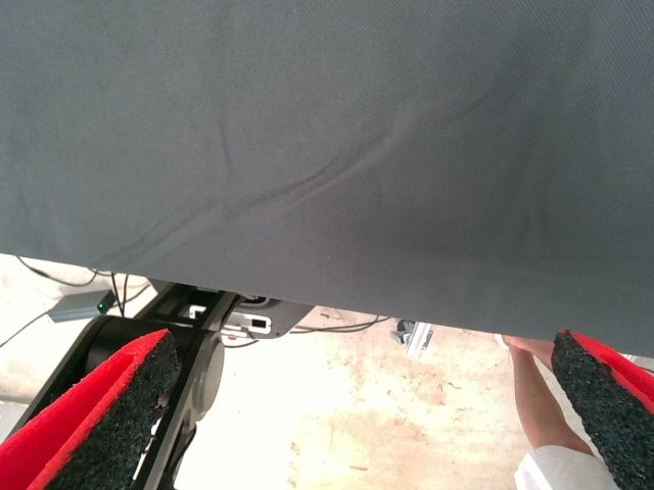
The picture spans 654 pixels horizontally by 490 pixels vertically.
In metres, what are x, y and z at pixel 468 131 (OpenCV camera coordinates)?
(0.067, -0.059, 0.189)

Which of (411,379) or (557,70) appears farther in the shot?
(411,379)

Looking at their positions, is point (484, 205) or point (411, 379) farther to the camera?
point (411, 379)

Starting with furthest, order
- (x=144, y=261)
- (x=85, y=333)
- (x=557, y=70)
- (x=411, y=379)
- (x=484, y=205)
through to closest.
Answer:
1. (x=411, y=379)
2. (x=85, y=333)
3. (x=144, y=261)
4. (x=484, y=205)
5. (x=557, y=70)

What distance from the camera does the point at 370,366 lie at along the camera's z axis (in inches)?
44.32

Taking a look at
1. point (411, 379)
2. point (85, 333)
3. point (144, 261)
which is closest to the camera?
point (144, 261)

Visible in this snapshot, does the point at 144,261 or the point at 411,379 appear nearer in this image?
the point at 144,261

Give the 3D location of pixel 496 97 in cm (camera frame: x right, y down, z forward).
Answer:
(7.6, -7.1, 18.0)

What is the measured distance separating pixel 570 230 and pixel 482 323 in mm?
78

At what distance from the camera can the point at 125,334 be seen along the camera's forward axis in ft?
1.016

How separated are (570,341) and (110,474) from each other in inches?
3.82

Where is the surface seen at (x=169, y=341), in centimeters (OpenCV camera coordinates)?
(-3.8, 2.1, 9.2)

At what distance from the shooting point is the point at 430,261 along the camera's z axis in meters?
0.232

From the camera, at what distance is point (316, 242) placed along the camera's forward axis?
0.229 m

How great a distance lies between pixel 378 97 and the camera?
18.3 centimetres

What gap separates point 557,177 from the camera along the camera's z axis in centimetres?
19.9

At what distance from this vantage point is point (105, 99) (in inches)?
7.49

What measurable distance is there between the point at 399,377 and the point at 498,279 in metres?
0.971

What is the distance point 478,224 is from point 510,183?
0.089 feet

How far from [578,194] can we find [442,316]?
105mm

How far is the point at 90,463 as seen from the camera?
6.4 cm

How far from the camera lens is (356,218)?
8.66 inches

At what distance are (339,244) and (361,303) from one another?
4.6 centimetres
